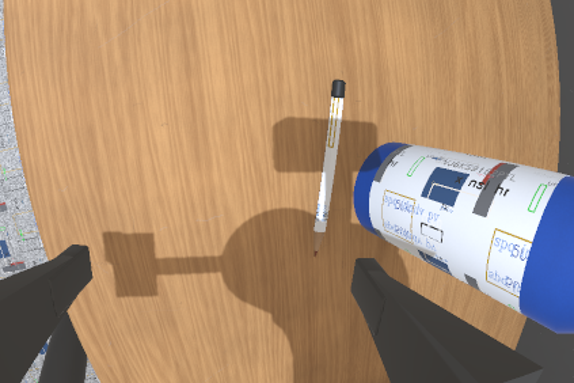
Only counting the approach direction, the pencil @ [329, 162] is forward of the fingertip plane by 5.4 centimeters.
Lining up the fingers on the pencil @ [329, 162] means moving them 5.4 centimeters to the right and 3.6 centimeters up.
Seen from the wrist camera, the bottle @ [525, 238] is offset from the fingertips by 10.8 centimeters to the right.
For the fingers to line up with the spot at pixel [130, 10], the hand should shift 4.2 centimeters to the left.
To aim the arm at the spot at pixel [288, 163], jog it 3.2 centimeters to the right and 3.5 centimeters up.
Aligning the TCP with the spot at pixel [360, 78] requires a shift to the right.
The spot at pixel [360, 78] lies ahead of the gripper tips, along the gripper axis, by 6.7 centimeters.
